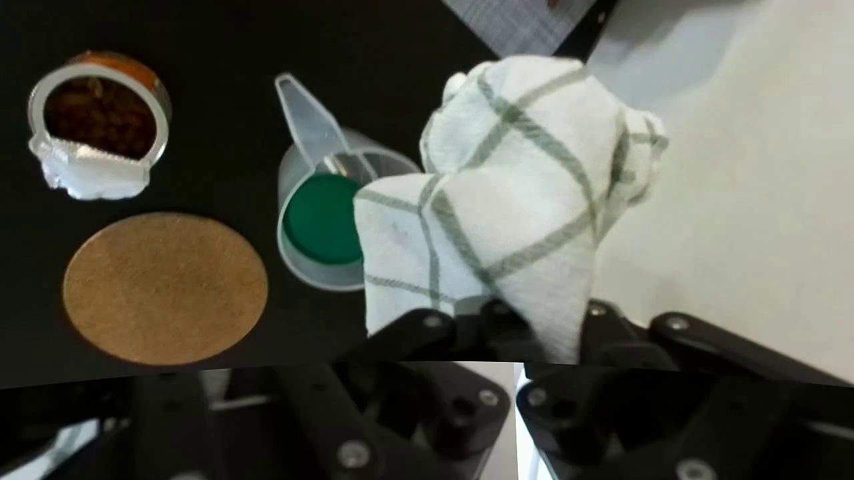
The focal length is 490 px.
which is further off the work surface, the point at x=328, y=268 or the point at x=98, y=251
point at x=328, y=268

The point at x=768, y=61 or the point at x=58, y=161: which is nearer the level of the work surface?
point at x=58, y=161

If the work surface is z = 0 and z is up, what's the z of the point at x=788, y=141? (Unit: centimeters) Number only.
23.0

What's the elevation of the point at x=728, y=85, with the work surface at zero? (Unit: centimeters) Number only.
15.0

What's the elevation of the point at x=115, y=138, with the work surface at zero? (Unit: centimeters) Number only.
3.6

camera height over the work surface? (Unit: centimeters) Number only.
47.9

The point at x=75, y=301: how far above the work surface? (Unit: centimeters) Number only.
0.0

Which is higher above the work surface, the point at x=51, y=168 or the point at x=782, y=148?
point at x=782, y=148

